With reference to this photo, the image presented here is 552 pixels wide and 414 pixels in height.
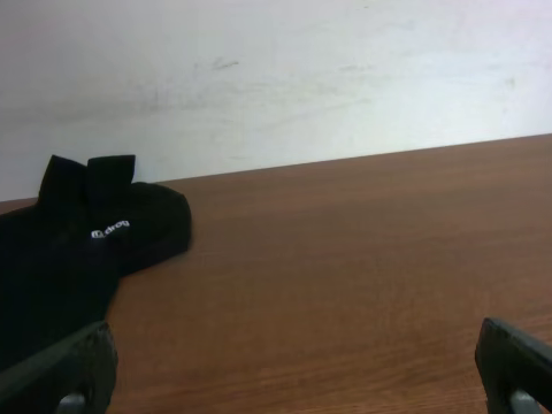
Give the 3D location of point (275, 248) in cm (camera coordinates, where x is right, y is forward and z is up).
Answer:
(0.0, 42.7, -4.8)

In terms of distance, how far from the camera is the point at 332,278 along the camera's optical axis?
370 millimetres

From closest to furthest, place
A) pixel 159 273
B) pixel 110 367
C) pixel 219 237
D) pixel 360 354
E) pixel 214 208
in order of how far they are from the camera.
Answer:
pixel 110 367 < pixel 360 354 < pixel 159 273 < pixel 219 237 < pixel 214 208

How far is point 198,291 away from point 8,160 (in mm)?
446

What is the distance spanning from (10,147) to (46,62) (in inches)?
6.07

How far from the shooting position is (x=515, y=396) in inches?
3.10

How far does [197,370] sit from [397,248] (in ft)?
0.771

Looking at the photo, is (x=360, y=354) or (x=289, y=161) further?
(x=289, y=161)

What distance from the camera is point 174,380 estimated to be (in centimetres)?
29.1

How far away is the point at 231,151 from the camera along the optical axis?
0.619 m

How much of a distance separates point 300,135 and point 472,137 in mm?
299

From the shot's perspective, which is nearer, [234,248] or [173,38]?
[234,248]

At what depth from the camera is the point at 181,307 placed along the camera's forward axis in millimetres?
361

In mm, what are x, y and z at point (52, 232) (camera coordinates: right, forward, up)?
(-282, 488, -33)

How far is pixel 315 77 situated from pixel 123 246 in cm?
36.1

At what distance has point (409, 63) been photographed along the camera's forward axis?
560 millimetres

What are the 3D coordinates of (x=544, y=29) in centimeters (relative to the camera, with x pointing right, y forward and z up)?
(41.1, 54.1, 27.2)

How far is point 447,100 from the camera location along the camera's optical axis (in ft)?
1.938

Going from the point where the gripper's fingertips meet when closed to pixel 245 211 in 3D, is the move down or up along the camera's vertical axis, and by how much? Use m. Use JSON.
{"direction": "up", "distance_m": 0.028}

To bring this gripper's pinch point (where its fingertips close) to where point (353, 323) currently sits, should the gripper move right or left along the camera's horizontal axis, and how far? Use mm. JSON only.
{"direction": "right", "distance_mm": 62}

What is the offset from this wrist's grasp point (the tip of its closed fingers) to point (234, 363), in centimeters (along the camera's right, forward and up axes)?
(-3.8, 20.3, -9.1)

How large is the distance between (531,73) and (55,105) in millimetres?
743

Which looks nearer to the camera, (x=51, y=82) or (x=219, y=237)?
(x=219, y=237)

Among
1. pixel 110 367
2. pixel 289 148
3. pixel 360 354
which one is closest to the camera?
pixel 110 367

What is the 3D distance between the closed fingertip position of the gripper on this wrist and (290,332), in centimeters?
23.4

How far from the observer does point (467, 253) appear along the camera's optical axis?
0.377 m

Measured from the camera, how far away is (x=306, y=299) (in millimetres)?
350
